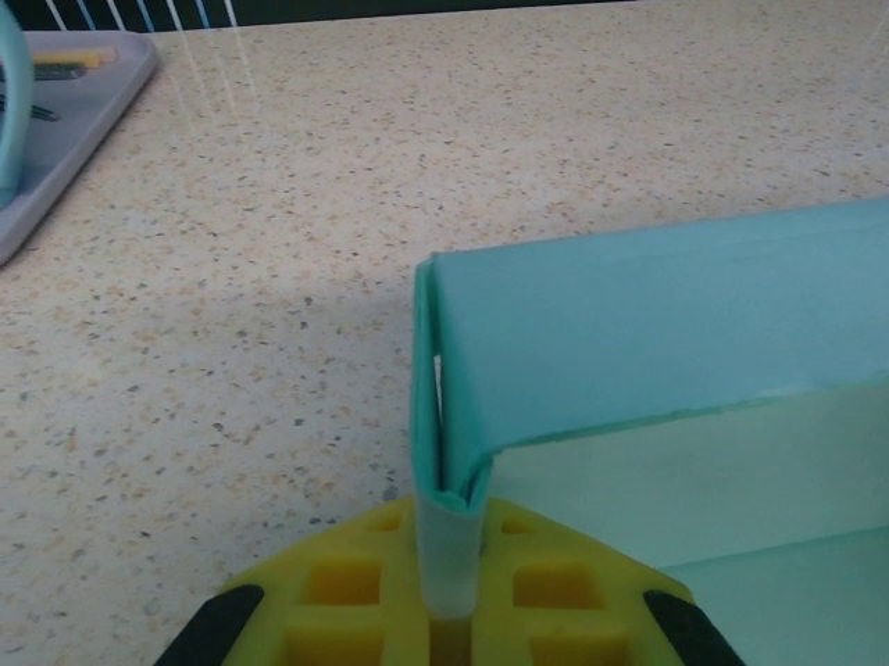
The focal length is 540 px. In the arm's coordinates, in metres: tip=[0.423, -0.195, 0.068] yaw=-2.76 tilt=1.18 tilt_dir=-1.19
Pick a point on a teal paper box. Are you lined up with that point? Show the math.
Teal paper box: at (653, 333)
Where the gripper would land if it went straight down: (451, 530)
Offset right in the picture ≈ 0.021 m
Offset up in the picture ≈ 0.004 m
Picture right, in the arm's axes = (cos(yaw), sin(yaw)) = (cos(-2.76), sin(-2.76)) = (-0.928, -0.372)
Picture up, in the arm's axes = (-sin(yaw), cos(yaw)) = (0.372, -0.928)
Move = offset right × picture right + offset up × picture up = 0.021 × (-0.928, -0.372) + 0.004 × (0.372, -0.928) = (-0.018, -0.012) m
New position = tip + move = (0.423, -0.195) + (-0.018, -0.012) = (0.405, -0.207) m
Length of the move = √((-0.018)² + (-0.012)²) = 0.022 m
Lined up (within 0.02 m)? 0.022 ≥ 0.02, so no
